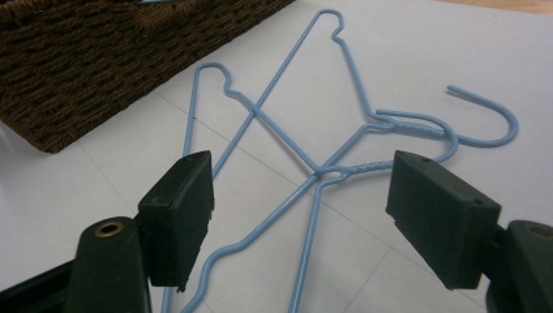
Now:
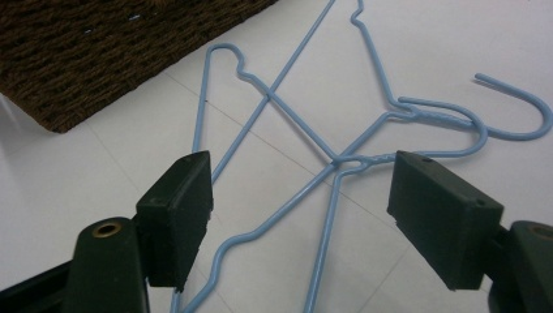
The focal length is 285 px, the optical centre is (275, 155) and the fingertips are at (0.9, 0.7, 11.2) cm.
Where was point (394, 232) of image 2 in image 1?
[373, 238]
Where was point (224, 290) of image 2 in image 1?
[212, 300]
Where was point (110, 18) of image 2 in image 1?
[101, 42]
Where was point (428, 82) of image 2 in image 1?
[404, 95]
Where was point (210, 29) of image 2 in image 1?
[198, 49]
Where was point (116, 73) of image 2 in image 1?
[107, 94]
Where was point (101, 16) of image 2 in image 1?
[92, 40]
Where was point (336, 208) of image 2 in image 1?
[318, 217]
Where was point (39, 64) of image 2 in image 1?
[32, 88]
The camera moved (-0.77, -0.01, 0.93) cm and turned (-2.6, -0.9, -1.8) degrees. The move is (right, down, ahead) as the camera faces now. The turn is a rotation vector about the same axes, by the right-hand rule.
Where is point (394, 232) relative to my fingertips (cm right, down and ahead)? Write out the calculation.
Same point in image 1: (373, 238)
Lens distortion: small
Without the rotation = (373, 238) rotated by (2.6, 0.9, 1.8) degrees = (374, 228)
Parallax in x = 374 - 394 = -20 px
Pixels from centre = 374 - 275 = 99 px
Depth = (focal length * move right - pixels from centre * move ahead) / parallax = (285 * (-0.77) - 99 * 0.93) / (-20) = (-219.45 - 92.07) / (-20) = -311.52 / (-20) = 15.6 cm
Right of the camera = (x - centre x) * depth / focal length = (394 - 275) * 15.6 / 285 = 6.5 cm
Down from the camera = (y - centre y) * depth / focal length = (232 - 155) * 15.6 / 285 = 4.2 cm
Offset = (right, down, depth) - fingertips = (6.5, 4.2, 15.6) - (0.9, 0.7, 11.2) = (5.6, 3.5, 4.4) cm
Between the fingers? no
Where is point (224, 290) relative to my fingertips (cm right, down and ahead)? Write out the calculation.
Same point in image 1: (212, 300)
Lens distortion: small
Without the rotation = (212, 300) rotated by (2.6, 0.9, 1.8) degrees = (214, 282)
Parallax in x = 214 - 224 = -10 px
Pixels from centre = 214 - 275 = -61 px
Depth = (focal length * move right - pixels from centre * move ahead) / parallax = (285 * (-0.77) - (-61) * 0.93) / (-10) = (-219.45 - (-56.73)) / (-10) = -162.72 / (-10) = 16.3 cm
Right of the camera = (x - centre x) * depth / focal length = (224 - 275) * 16.3 / 285 = -2.9 cm
Down from the camera = (y - centre y) * depth / focal length = (290 - 155) * 16.3 / 285 = 7.7 cm
Offset = (right, down, depth) - fingertips = (-2.9, 7.7, 16.3) - (0.9, 0.7, 11.2) = (-3.8, 7.0, 5.1) cm
Between the fingers? no
